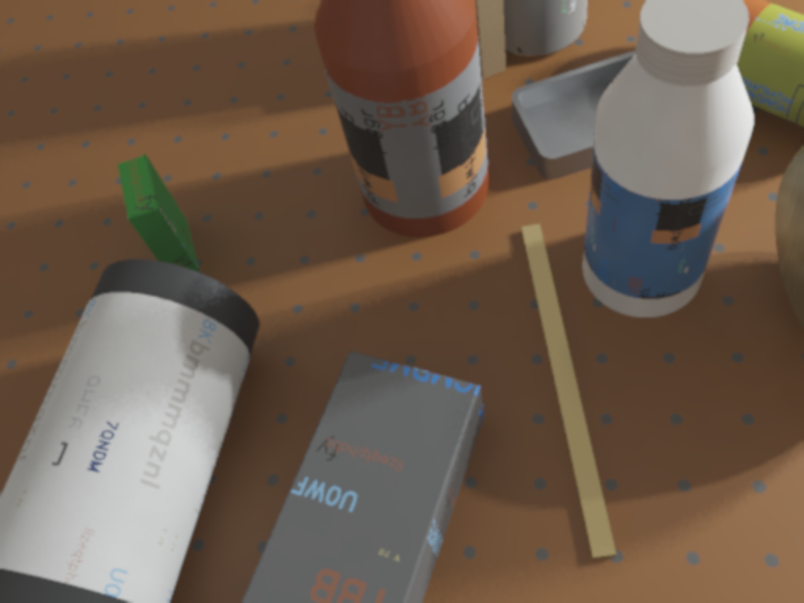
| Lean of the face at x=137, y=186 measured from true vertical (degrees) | 90 |
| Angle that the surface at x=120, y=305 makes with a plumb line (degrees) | 83 |
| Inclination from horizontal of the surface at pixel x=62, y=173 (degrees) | 0 |
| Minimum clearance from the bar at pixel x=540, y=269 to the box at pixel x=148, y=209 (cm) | 15.1 |
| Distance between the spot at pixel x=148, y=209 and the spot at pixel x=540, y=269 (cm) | 16.9 |
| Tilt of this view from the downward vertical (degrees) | 32 |
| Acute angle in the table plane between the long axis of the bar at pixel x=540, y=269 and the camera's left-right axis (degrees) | 84 |
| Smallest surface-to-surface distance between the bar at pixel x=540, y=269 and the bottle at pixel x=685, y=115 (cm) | 1.4 |
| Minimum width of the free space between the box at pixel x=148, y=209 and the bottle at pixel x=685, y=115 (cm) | 17.6 |
